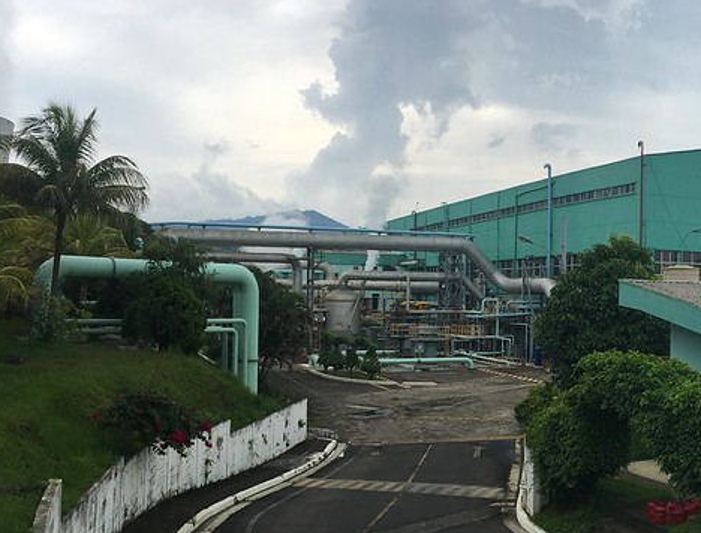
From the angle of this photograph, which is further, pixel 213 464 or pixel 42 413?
pixel 213 464

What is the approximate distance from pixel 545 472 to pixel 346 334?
56191mm

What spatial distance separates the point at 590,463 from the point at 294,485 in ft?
34.1

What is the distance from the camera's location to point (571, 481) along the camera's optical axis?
52.0 feet

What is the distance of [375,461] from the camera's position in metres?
27.6

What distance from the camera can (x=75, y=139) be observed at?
2331 cm

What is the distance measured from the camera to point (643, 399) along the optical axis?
13.8 meters

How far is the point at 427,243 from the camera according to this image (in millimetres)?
60535

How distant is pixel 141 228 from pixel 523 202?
141ft

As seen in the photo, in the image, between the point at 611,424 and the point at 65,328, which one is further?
the point at 65,328

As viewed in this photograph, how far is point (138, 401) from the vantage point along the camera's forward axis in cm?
1714

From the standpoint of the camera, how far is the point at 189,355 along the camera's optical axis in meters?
28.5

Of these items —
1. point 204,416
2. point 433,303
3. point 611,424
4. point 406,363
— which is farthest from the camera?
point 433,303

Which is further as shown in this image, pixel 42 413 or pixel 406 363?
pixel 406 363

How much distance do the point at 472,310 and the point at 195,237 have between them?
26567mm

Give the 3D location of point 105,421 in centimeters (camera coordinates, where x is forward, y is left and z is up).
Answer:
(1679, 512, -328)

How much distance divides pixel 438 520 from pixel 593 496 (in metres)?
3.72

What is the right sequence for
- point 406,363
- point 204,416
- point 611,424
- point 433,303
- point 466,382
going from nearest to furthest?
point 611,424
point 204,416
point 466,382
point 406,363
point 433,303

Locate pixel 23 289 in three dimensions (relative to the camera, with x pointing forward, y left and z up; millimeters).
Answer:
(17433, 6974, -531)

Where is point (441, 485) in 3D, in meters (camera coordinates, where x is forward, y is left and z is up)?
(22.68, -2.68, -6.49)

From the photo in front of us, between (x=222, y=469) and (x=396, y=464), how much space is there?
6685 millimetres

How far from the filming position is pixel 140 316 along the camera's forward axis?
27585 millimetres

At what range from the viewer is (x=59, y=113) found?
23.1 m
